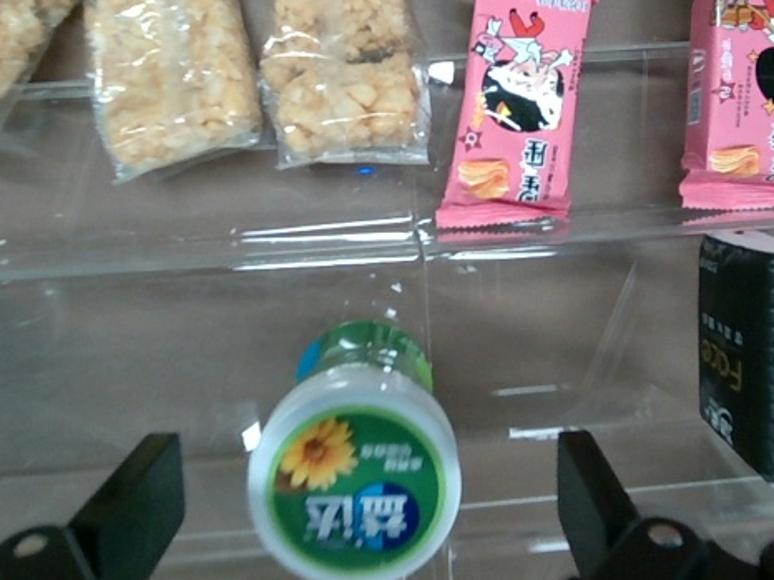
In this image, is the green-rimmed flower label narrower than 8.6 cm?
(A) Yes (B) No
Answer: A
